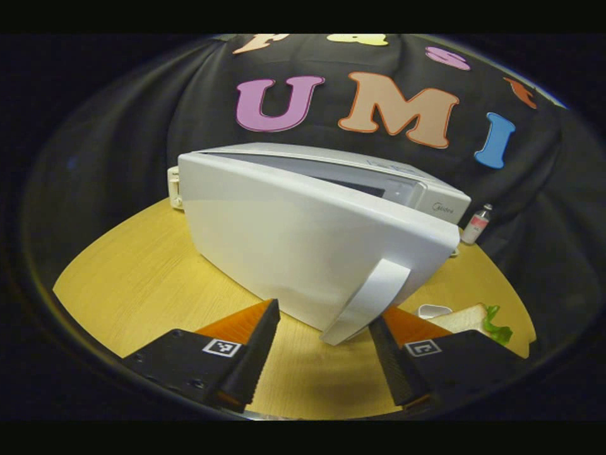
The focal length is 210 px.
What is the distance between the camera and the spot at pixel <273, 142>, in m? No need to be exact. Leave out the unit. 0.63
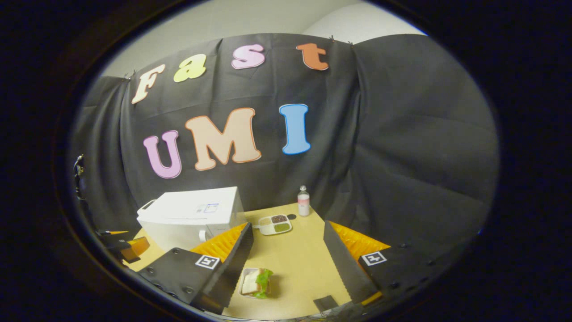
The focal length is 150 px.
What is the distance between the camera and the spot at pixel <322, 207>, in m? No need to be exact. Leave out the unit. 0.93
